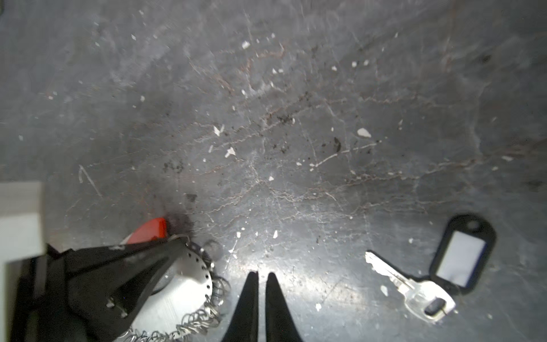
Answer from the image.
Which is closer to the gripper's jaws: the keys seen at (414, 291), or the red segment seen at (149, 229)? Answer in JSON. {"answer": "keys"}
In this picture, the white label seen at (461, 257) is left of the gripper or right? Answer in JSON. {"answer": "right"}
remaining end effector advance to the white label seen at (461, 257)? (Unit: cm) Answer in JSON. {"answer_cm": 2}
